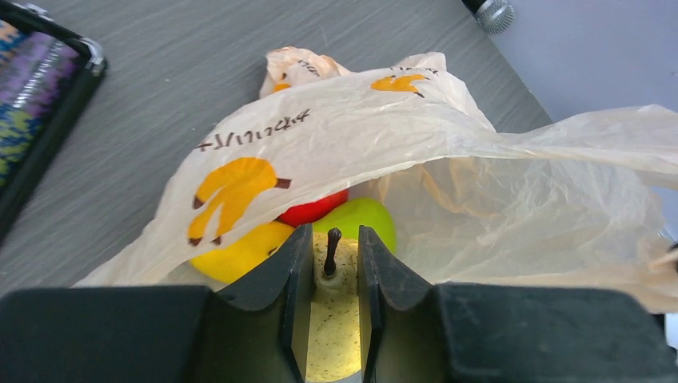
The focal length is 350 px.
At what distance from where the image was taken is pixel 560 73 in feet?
1.738

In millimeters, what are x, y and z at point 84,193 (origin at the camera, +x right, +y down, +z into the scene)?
(-230, 1, 309)

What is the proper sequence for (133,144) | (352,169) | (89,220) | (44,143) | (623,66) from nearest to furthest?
(352,169), (44,143), (89,220), (133,144), (623,66)

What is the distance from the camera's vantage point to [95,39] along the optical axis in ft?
1.104

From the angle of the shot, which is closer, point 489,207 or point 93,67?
point 489,207

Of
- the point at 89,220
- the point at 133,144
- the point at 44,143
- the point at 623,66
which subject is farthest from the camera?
the point at 623,66

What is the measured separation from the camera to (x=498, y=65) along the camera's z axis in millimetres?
524

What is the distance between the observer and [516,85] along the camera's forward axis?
1.734 ft

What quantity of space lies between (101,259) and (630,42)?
666 mm

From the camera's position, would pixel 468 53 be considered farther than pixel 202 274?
Yes

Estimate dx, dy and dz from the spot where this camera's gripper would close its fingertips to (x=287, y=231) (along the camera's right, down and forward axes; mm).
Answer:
(-43, 17, 162)

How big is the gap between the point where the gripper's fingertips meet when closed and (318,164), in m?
0.041

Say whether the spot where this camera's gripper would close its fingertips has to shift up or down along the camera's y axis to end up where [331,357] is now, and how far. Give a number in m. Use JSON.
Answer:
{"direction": "down", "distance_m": 0.043}

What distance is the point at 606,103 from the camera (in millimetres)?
516

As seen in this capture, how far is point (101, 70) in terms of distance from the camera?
12.31 inches

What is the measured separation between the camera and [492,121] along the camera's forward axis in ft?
1.628

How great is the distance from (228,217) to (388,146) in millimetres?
90

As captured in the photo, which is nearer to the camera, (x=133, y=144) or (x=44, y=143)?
(x=44, y=143)

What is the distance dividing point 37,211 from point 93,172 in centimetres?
5.2

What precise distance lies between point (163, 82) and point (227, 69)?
6.7 cm

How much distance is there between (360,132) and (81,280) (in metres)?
0.281

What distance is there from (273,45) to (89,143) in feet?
0.710

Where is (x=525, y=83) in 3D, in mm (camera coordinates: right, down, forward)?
(308, -180, 566)

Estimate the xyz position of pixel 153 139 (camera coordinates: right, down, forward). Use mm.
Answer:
(-183, -52, 337)

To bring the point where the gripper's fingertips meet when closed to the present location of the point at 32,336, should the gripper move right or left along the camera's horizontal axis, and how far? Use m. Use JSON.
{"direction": "left", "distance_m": 0.025}

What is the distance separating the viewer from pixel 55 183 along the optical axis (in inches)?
11.91

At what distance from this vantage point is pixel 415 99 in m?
0.190
